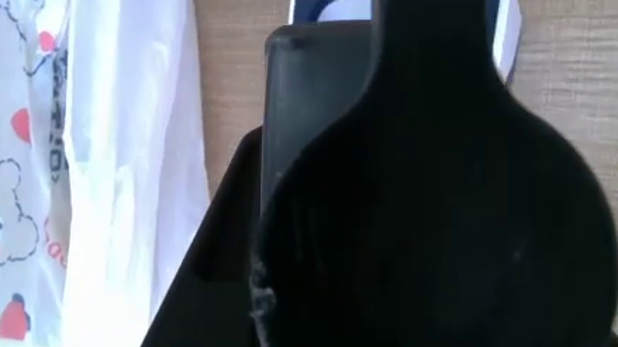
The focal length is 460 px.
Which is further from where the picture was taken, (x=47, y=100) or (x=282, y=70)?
(x=47, y=100)

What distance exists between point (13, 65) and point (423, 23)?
35.2 centimetres

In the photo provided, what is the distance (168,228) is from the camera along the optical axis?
0.824ft

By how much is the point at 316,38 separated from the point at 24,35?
33.7cm

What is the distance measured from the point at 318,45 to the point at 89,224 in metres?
0.177

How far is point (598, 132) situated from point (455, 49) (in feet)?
0.650

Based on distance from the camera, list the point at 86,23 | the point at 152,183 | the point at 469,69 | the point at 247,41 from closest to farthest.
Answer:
1. the point at 469,69
2. the point at 86,23
3. the point at 152,183
4. the point at 247,41

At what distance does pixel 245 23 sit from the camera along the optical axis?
0.971 ft

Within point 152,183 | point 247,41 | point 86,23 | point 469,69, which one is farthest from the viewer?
point 247,41

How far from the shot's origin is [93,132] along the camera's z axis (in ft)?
0.645

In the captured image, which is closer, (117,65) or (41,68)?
(117,65)

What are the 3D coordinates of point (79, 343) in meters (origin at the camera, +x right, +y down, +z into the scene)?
(-0.113, 0.084, 0.225)

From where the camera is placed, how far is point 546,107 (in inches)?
8.68

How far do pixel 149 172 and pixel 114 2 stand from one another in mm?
81

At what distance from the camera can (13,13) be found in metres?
0.315

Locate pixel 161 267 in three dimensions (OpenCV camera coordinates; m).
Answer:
(-0.081, 0.051, 0.251)

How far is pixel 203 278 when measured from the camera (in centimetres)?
8.3

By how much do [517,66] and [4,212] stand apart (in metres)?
0.329

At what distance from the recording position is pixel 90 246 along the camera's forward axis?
0.685ft

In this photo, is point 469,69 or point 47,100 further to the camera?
point 47,100

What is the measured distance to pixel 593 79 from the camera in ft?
0.698

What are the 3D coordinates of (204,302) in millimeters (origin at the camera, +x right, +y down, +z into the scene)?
(-18, 22, 79)

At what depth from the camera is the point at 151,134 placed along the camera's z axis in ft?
0.738
